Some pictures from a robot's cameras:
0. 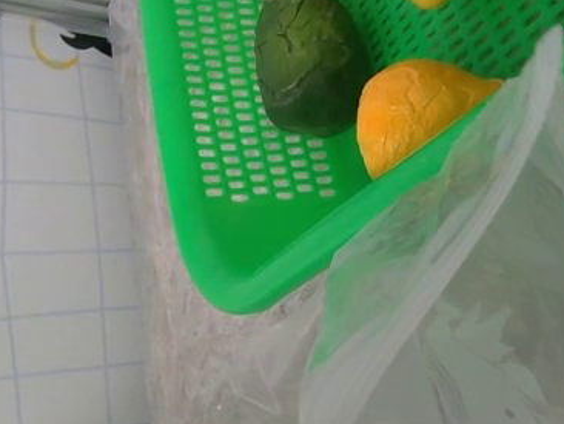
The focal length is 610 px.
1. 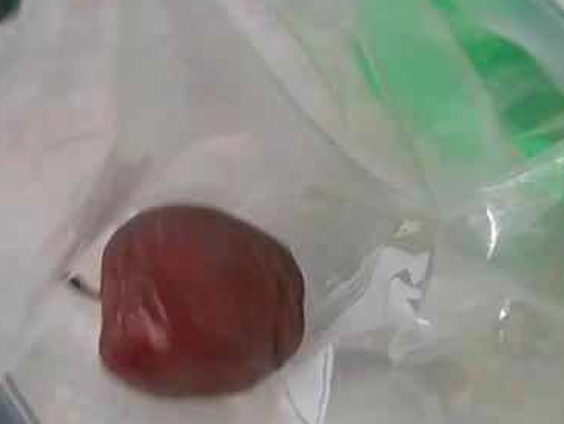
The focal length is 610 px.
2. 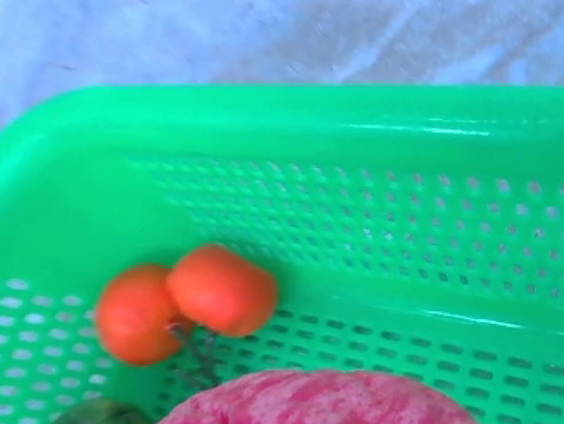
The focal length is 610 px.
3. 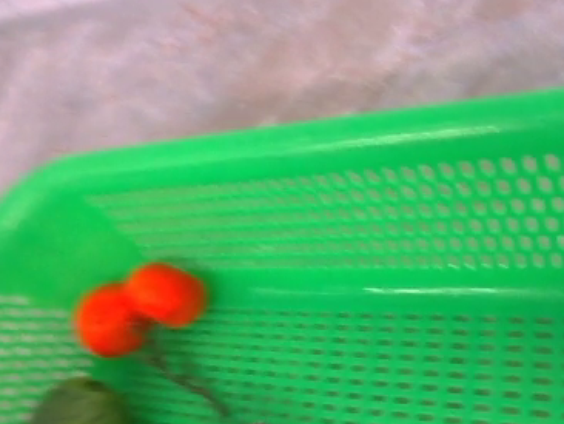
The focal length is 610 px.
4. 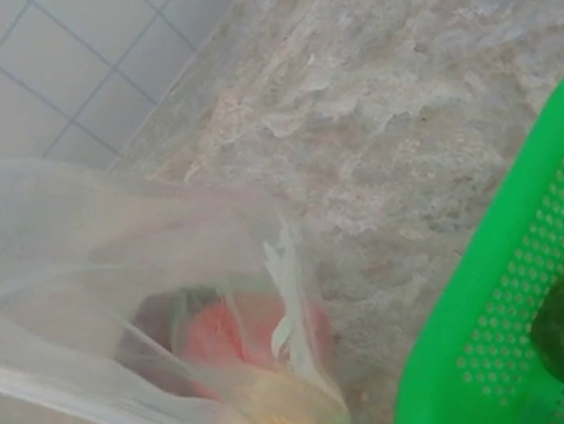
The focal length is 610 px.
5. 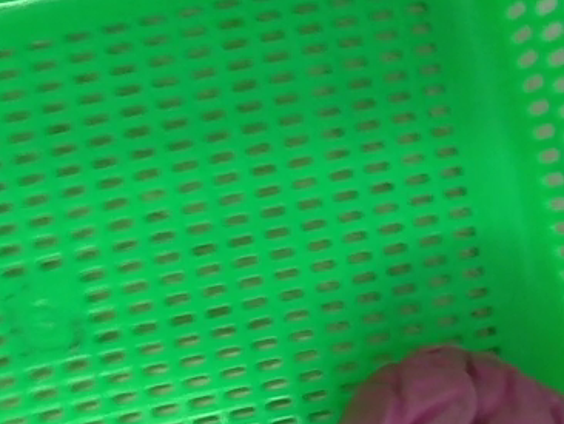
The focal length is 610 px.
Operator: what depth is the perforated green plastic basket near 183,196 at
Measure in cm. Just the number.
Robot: 19
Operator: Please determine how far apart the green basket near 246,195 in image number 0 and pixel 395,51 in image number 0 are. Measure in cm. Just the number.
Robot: 10
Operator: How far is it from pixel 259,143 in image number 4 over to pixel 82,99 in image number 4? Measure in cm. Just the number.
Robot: 21
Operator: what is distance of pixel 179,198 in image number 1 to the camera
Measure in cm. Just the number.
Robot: 37
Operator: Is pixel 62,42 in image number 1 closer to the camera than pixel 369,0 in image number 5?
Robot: Nope.
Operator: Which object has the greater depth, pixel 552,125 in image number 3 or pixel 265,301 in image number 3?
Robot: pixel 265,301 in image number 3
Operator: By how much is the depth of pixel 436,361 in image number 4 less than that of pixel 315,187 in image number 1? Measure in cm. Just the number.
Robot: 7
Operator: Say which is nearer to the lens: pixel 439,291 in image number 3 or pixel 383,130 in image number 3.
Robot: pixel 383,130 in image number 3
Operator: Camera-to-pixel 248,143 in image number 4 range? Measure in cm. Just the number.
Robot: 51
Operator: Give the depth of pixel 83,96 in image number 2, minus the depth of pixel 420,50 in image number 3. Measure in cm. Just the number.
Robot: -16
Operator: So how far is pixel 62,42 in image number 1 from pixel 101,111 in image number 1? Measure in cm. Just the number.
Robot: 8
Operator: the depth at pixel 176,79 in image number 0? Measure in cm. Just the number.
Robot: 32
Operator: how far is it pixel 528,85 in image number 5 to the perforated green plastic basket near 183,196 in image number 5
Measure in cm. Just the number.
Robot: 11
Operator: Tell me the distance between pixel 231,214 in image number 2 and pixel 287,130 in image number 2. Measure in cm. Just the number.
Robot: 6
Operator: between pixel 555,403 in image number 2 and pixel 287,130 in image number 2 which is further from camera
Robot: pixel 555,403 in image number 2
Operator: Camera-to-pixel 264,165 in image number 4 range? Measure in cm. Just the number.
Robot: 49
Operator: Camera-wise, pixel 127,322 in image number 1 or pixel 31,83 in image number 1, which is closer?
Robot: pixel 127,322 in image number 1
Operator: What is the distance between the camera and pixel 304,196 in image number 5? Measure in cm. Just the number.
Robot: 19
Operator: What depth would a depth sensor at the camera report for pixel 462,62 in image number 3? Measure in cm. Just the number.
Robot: 34
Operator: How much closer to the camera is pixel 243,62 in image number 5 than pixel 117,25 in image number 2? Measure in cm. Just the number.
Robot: 18
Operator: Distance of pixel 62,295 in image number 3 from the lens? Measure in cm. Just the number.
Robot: 33
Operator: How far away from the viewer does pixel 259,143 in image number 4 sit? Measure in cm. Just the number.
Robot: 50
